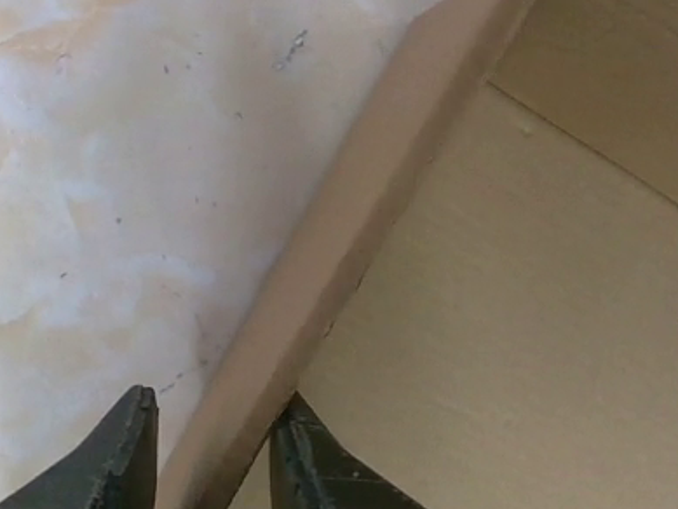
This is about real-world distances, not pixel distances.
### distance from the spot at pixel <630, 351> to the spot at pixel <283, 333>?
4.2 in

### Tell me the distance from the viewpoint to the spot at pixel <283, 333>.
5.7 in

### Checking: how far is the spot at pixel <637, 98> from my camera right now?
7.6 in

### Need to know the nearer one: the spot at pixel <53, 438> or the spot at pixel <520, 347>.
the spot at pixel <53, 438>

### Does the spot at pixel <513, 285> sit beyond the 3.9 in mark from the camera? Return a boolean.
true

### What's the z-distance of the spot at pixel <630, 351> from the camera?
8.1 in

### Determine the distance from the spot at pixel <520, 347> to the spot at pixel <513, 285>.
0.6 in

